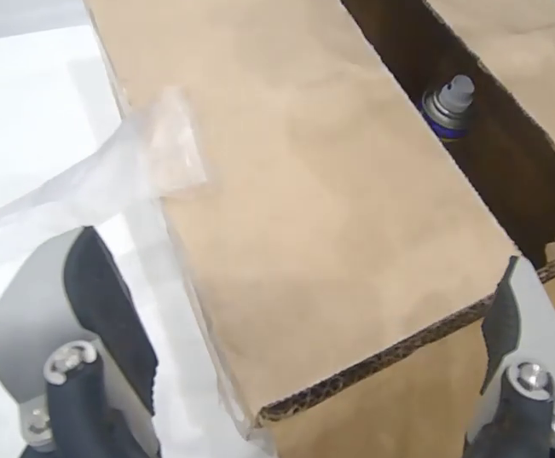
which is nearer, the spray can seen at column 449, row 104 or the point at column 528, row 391 the point at column 528, row 391
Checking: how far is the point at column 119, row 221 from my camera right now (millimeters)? 334 millimeters
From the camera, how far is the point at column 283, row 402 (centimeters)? 13.0 centimeters
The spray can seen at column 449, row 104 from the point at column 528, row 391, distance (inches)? 9.8 inches
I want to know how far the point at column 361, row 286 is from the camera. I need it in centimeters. 15.0 centimeters
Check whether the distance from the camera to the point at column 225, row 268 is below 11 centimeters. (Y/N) N
